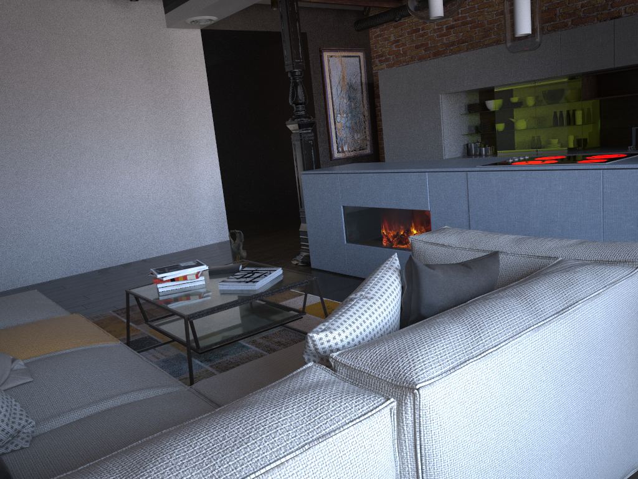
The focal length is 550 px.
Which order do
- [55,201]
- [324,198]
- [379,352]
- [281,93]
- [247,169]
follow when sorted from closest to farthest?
1. [379,352]
2. [324,198]
3. [55,201]
4. [281,93]
5. [247,169]

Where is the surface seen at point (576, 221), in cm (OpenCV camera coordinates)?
(132, -11, 284)

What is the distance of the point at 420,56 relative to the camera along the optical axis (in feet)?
23.4

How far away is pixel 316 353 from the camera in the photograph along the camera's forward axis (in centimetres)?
132

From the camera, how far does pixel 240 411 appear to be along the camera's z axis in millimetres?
989

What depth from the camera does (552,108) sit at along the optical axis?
553cm

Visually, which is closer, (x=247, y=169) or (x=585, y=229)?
(x=585, y=229)

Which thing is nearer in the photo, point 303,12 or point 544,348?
point 544,348

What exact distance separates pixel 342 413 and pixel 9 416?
1020mm

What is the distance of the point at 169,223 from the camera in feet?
20.2

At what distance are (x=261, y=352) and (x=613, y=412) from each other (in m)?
1.88

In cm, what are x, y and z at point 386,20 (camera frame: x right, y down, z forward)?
(87, -286, 713)

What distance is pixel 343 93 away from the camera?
7483mm

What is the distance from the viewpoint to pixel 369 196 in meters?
4.01

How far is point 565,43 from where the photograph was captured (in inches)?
196

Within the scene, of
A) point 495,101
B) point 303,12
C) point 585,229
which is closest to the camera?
point 585,229

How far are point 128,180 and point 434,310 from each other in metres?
4.99

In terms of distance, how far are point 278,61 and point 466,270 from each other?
21.9 ft

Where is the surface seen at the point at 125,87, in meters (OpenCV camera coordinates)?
(-2.01, -1.61, 5.74)

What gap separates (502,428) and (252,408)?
0.56 m

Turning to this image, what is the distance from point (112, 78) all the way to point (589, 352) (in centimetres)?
545

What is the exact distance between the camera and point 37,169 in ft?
17.4

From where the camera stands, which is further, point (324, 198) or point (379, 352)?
point (324, 198)
